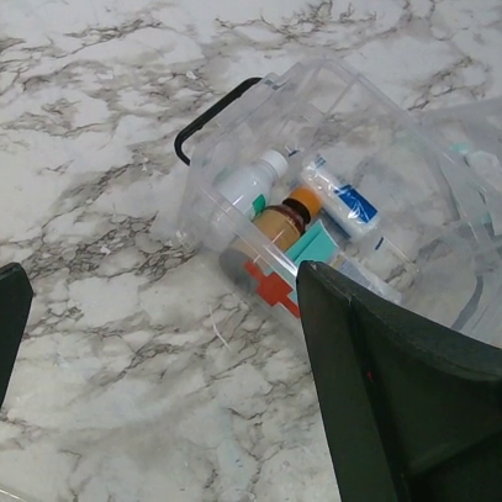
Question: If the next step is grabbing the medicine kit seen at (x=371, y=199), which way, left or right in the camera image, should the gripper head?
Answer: Right

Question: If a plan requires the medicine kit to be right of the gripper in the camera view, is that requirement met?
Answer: Yes

